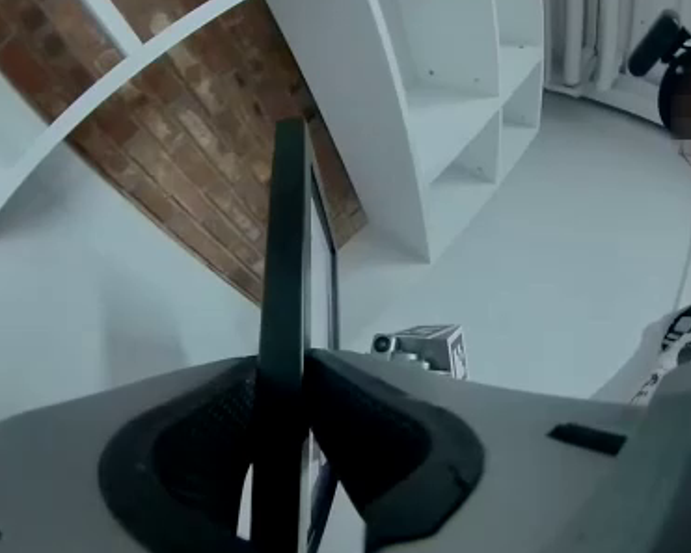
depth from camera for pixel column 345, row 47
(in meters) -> The depth is 0.335 meters.
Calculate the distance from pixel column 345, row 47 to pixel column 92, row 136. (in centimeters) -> That's roughly 49.9 centimeters.
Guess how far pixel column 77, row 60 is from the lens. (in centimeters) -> 25.1 centimeters or so.
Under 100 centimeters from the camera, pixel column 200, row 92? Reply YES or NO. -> YES
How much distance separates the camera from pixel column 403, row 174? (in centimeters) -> Approximately 51.5 centimeters.
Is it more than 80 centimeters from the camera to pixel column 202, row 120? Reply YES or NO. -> NO
